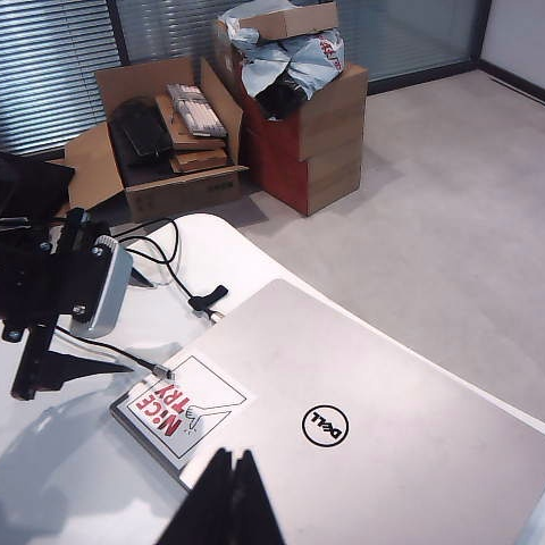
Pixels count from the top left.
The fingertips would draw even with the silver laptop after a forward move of 0.23m.
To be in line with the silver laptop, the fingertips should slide 0.08m to the right.
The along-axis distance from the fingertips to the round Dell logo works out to 0.25m.
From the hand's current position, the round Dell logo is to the right.
